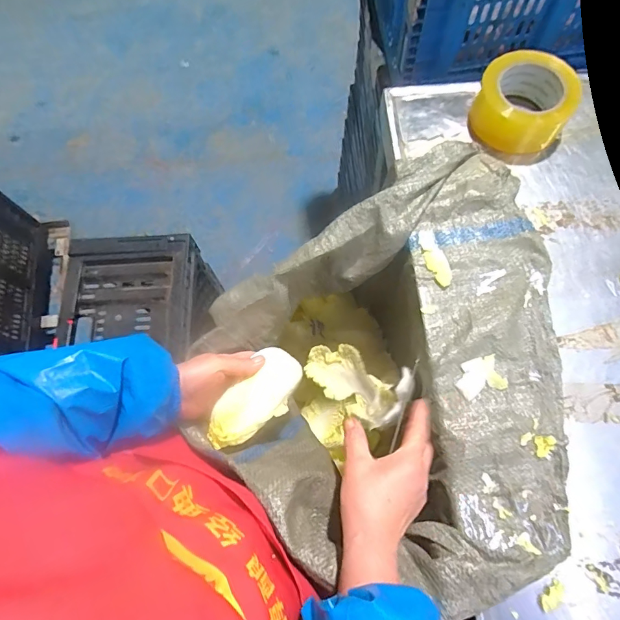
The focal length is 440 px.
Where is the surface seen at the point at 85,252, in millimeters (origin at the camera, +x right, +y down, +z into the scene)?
(-395, -101, 766)

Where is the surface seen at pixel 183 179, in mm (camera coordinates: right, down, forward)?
(-427, -440, 1477)

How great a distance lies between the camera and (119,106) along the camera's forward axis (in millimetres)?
1489

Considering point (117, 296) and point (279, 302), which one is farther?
point (117, 296)

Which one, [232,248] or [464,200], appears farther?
[232,248]

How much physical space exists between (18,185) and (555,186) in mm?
1584

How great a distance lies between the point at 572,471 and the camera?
0.438 metres

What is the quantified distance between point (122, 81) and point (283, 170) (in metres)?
0.686

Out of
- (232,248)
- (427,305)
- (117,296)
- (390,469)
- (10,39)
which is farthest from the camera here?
(10,39)

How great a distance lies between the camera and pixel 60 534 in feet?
0.636

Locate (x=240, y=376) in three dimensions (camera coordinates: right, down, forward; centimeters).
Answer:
(-7.8, 7.5, 49.1)

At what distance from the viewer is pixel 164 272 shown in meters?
0.758

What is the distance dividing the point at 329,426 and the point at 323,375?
25.8cm

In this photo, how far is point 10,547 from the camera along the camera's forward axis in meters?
0.177

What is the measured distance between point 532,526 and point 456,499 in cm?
7.3

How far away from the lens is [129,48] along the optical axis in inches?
61.48

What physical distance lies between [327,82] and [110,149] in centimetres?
74.7

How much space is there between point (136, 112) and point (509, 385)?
1.507 m

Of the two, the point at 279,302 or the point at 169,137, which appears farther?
the point at 169,137

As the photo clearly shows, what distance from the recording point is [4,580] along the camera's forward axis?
0.533ft

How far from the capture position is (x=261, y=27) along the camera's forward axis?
4.920 ft

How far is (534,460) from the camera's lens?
44.1cm

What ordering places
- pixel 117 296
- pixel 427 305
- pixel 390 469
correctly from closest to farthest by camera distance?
1. pixel 390 469
2. pixel 427 305
3. pixel 117 296
